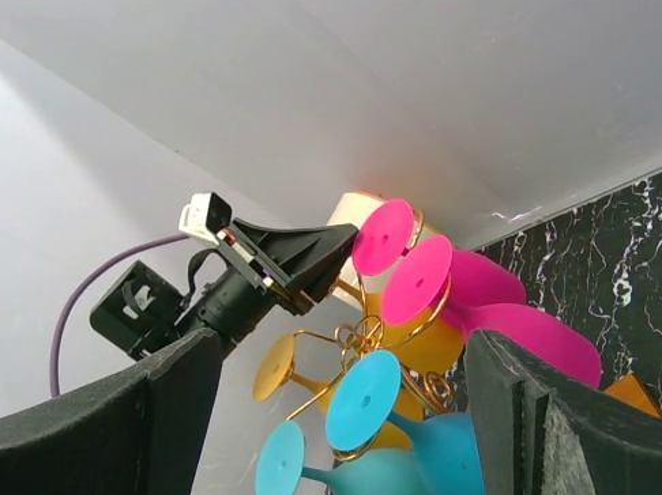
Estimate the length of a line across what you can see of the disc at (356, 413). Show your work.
Actual span ≈ 7.3 cm
Endpoints: (339, 449), (388, 351)
Span in the image = √((388 - 339)² + (449 - 351)²) = 110 px
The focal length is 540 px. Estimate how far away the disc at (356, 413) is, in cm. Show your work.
Depth = focal length × actual span / span in the image = 540 × 7.3 / 110 = 35.8 cm
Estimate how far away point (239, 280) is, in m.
0.48
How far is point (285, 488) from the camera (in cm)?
42.0
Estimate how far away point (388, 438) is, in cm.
54.4
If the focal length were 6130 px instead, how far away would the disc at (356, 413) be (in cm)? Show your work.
Depth = focal length × actual span / span in the image = 6130 × 7.3 / 110 = 406.8 cm
